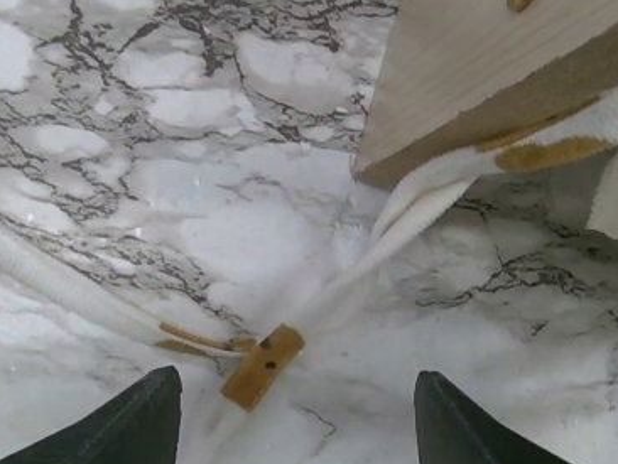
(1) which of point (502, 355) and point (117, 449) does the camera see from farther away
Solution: Point (502, 355)
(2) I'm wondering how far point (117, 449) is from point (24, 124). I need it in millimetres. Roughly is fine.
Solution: About 131 mm
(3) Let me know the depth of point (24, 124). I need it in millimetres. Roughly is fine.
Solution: About 201 mm
